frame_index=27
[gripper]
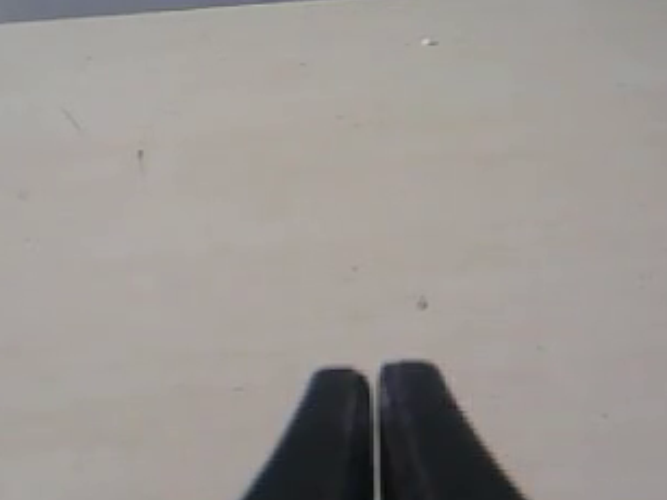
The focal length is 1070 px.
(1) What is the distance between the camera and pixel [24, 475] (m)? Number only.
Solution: 0.367
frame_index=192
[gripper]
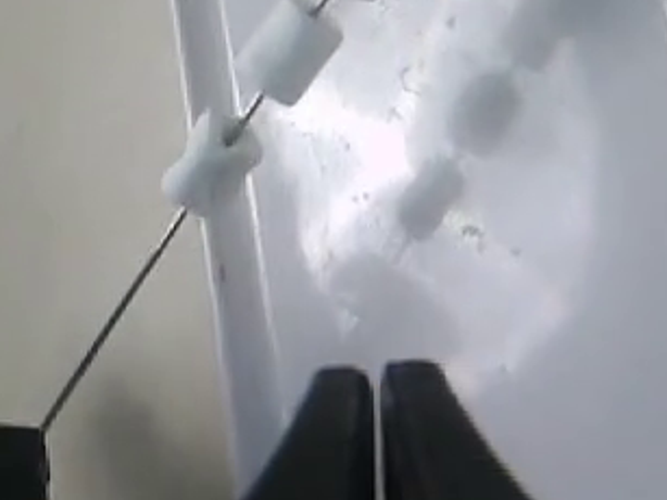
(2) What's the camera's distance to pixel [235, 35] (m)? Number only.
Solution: 0.379
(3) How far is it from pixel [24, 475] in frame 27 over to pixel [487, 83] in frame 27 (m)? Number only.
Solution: 0.316
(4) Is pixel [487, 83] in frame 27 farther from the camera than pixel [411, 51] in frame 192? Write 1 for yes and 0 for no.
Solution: 1
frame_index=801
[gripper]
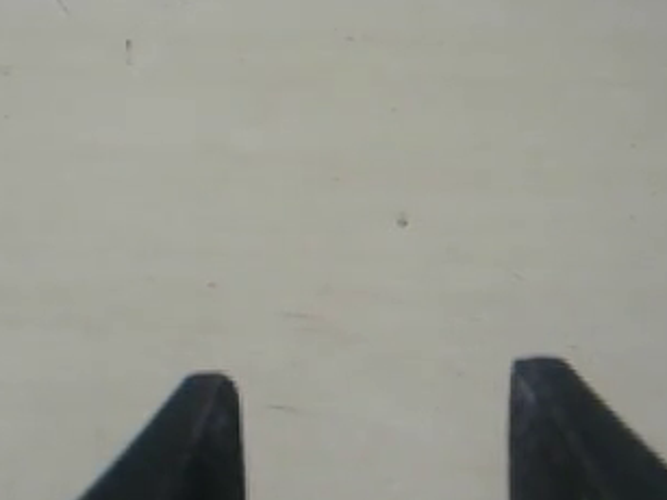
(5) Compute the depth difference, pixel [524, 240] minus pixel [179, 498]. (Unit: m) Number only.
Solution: 0.316
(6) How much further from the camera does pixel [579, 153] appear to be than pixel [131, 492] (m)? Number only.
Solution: 0.360
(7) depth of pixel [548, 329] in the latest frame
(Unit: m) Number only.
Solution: 0.371
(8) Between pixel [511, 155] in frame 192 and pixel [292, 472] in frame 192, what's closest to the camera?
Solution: pixel [292, 472] in frame 192
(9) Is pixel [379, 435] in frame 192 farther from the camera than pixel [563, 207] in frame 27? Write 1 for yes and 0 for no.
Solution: 0
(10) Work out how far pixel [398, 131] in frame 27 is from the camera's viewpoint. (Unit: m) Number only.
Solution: 0.532
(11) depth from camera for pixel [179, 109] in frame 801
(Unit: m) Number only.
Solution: 0.472
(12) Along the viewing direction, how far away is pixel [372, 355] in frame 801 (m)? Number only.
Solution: 0.359
